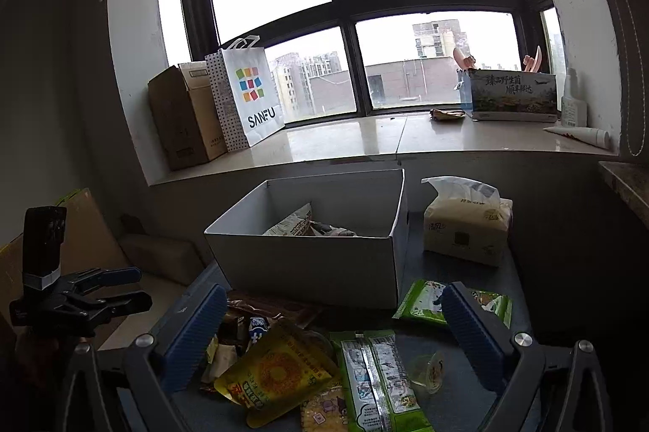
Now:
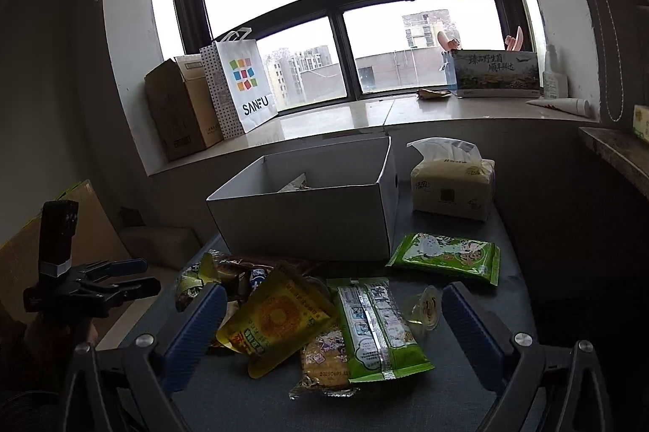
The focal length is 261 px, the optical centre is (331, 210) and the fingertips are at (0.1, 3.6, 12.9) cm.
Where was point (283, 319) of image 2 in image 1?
[283, 376]
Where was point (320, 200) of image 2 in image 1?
[327, 248]
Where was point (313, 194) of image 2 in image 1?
[320, 241]
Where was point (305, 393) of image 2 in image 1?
out of view
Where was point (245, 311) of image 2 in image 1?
[244, 363]
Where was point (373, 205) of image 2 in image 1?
[384, 257]
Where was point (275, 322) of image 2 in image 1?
[275, 379]
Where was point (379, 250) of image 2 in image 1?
[386, 300]
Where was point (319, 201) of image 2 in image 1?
[325, 248]
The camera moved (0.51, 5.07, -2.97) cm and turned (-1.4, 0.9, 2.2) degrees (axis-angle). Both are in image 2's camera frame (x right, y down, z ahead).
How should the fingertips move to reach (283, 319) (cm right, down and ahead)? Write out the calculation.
In image 1: (283, 376)
Lens distortion: too large to triangulate
Depth by eye ≈ 25.7 cm
Right of the camera ≈ -5.1 cm
Down from the camera ≈ 11.6 cm
Offset = (right, down, depth) - fingertips = (-5.1, 11.6, 25.7) - (0.1, 3.6, 12.9) = (-5.2, 8.0, 12.8) cm
Would closing now pinch that exact spot? no
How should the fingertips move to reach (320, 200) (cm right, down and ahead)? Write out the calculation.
In image 1: (327, 248)
Lens distortion: small
With the camera's turn undone = (327, 248) rotated by (1.4, -0.9, -2.2) degrees = (324, 242)
Shift in y = 242 - 200 = 42 px
Pixels from centre = 242 - 210 = 32 px
Depth = (focal length * move down - pixels from centre * move ahead) / shift = (261 * 5.07 - 32 * (-2.97)) / 42 = (1323.27 - (-95.04)) / 42 = 1418.31 / 42 = 33.8 cm
Right of the camera ≈ -1.3 cm
Down from the camera ≈ -1.4 cm
Offset = (right, down, depth) - fingertips = (-1.3, -1.4, 33.8) - (0.1, 3.6, 12.9) = (-1.4, -5.0, 20.9) cm
Would closing now pinch that exact spot? no
